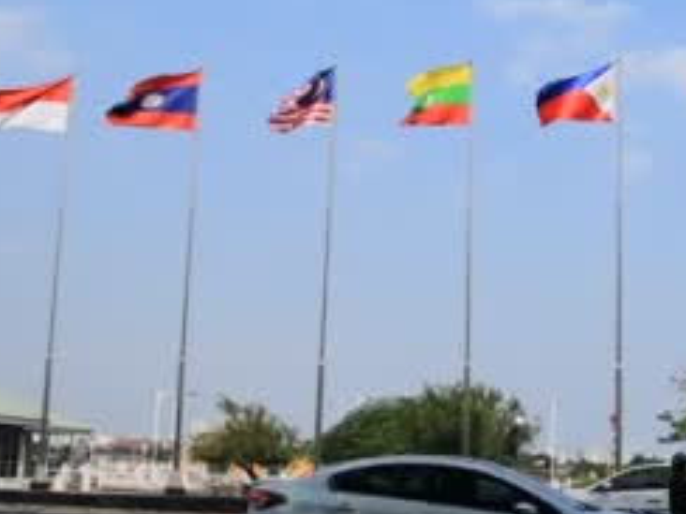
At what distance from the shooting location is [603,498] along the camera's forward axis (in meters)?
24.3

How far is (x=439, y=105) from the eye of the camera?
3893cm

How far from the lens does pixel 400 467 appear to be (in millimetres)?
13217

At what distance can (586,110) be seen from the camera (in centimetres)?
3750

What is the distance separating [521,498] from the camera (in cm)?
1260

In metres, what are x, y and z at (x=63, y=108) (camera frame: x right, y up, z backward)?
(-8.84, 4.74, -42.31)

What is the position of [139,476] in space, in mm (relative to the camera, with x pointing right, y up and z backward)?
(-9777, -10652, -63117)

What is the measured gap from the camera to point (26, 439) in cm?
8067

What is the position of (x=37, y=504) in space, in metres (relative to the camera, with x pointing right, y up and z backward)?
(-8.53, -7.00, -37.04)

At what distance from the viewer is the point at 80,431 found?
7528 centimetres

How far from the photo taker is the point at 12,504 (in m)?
37.7

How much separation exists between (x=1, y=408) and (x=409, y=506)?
6328 centimetres

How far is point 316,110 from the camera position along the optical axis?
3998 centimetres
